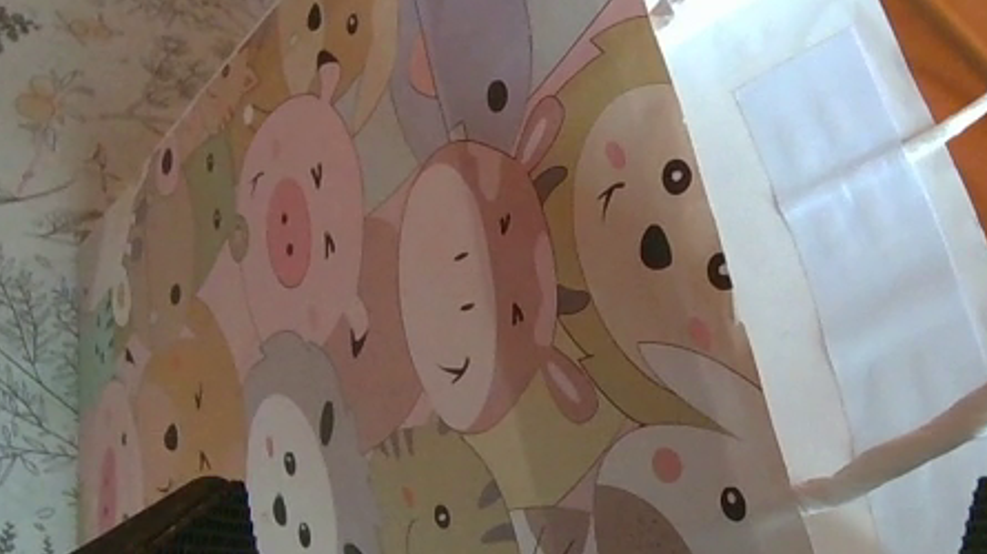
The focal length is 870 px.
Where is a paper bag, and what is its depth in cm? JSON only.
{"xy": [502, 271], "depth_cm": 15.5}
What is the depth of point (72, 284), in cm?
31.4
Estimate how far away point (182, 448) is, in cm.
23.6
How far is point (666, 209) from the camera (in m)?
0.131
